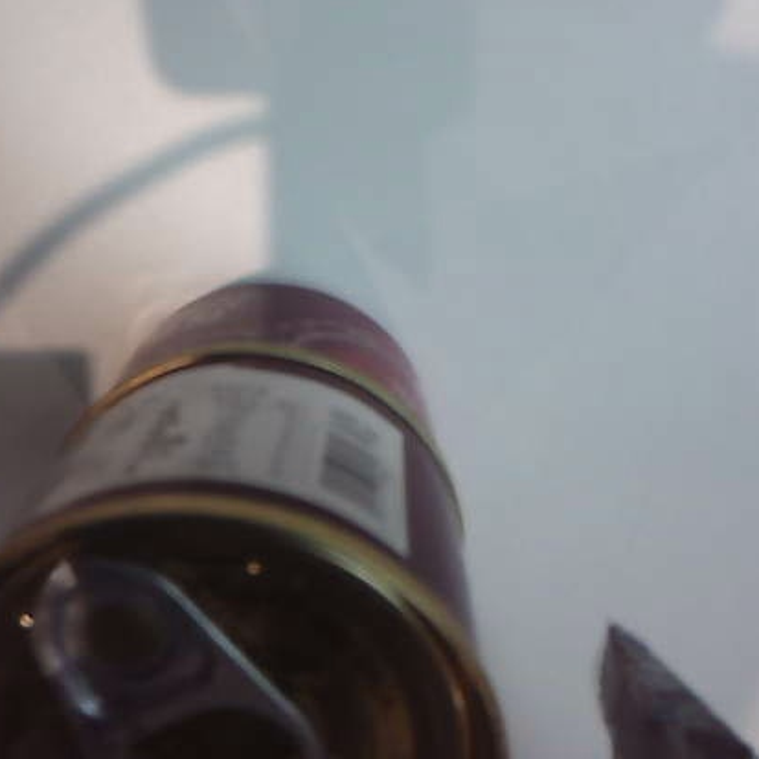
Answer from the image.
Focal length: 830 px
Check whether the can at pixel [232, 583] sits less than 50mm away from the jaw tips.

yes

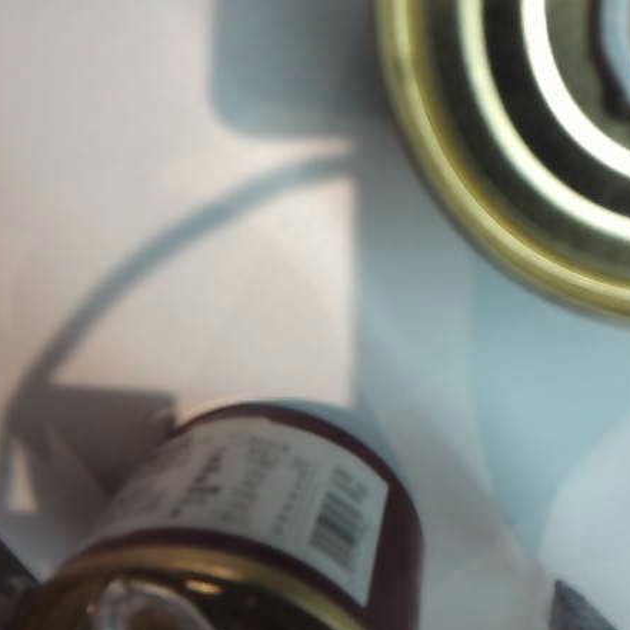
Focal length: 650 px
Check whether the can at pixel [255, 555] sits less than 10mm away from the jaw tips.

no

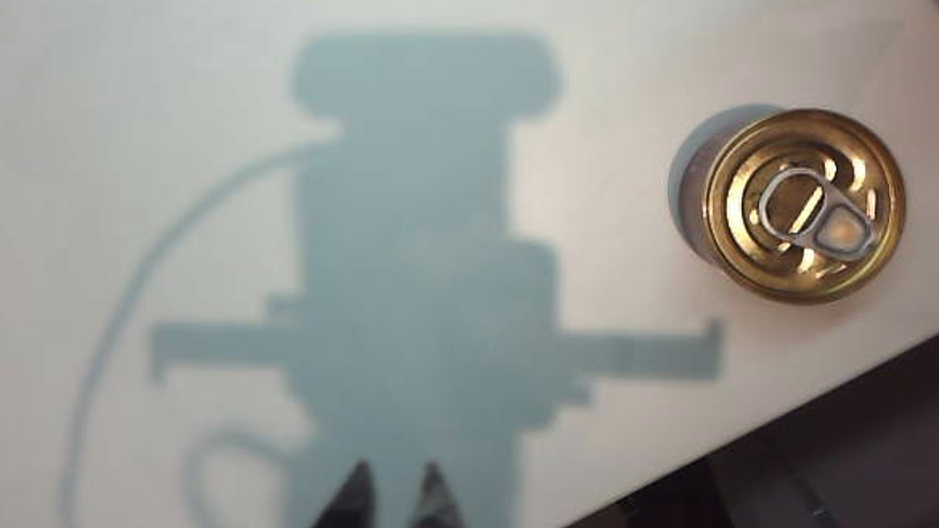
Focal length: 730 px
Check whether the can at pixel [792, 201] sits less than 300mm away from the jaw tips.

yes

